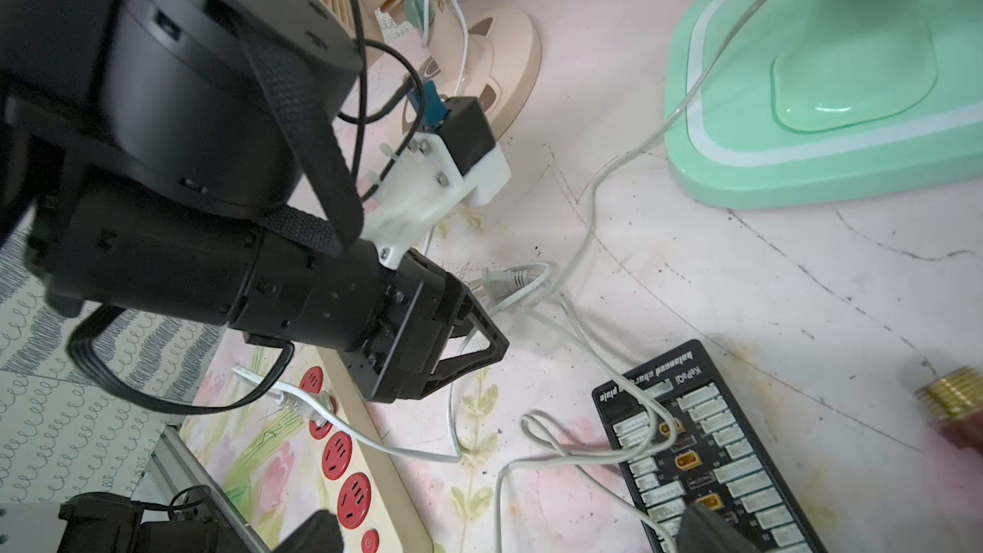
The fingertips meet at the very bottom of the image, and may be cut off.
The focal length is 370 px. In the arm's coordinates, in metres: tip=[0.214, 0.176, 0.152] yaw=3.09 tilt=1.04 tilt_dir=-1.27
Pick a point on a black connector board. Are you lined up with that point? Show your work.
Black connector board: pixel (722, 450)
Spot straight below the gripper: (639, 525)
Gap right in the image ~ 0.049 m
Gap up in the image ~ 0.031 m
Image right, in the arm's axes = (cos(yaw), sin(yaw)) = (cos(3.09), sin(3.09)) = (-0.999, 0.052)
Image up, in the arm's axes = (-sin(yaw), cos(yaw)) = (-0.052, -0.999)
Move = gap right * image right + gap up * image up = 0.049 * (-0.999, 0.052) + 0.031 * (-0.052, -0.999) = (-0.051, -0.028) m
Goal = tip + move = (0.214, 0.176) + (-0.051, -0.028) = (0.163, 0.148) m
Distance to move = sqrt((-0.051)**2 + (-0.028)**2) = 0.058 m
Lined up (within 0.02 m)? 0.058 >= 0.02, so no
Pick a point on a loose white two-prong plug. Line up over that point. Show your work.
Loose white two-prong plug: pixel (499, 277)
Spot straight below the gripper: (639, 525)
Gap right in the image ~ -0.086 m
Gap up in the image ~ 0.176 m
Image right, in the arm's axes = (cos(yaw), sin(yaw)) = (cos(3.09), sin(3.09)) = (-0.999, 0.052)
Image up, in the arm's axes = (-sin(yaw), cos(yaw)) = (-0.052, -0.999)
Move = gap right * image right + gap up * image up = -0.086 * (-0.999, 0.052) + 0.176 * (-0.052, -0.999) = (0.077, -0.180) m
Goal = tip + move = (0.214, 0.176) + (0.077, -0.180) = (0.291, -0.004) m
Distance to move = sqrt(0.077**2 + (-0.180)**2) = 0.196 m
Lined up before the move (within 0.02 m)? 0.196 >= 0.02, so no
